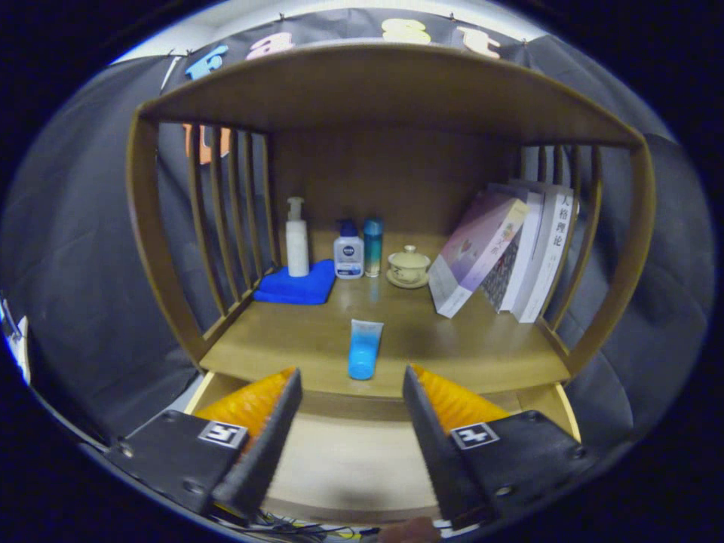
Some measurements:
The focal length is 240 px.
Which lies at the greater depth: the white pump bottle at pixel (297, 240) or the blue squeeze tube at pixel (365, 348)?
The white pump bottle.
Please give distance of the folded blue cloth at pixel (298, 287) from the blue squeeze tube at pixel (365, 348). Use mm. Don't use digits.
Two hundred eight millimetres.
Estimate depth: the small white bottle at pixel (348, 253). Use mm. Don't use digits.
Four hundred eighty-five millimetres.
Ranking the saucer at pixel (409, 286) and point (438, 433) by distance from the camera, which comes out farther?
The saucer at pixel (409, 286).
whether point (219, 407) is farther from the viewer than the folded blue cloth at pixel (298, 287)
No.
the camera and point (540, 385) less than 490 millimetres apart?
Yes.
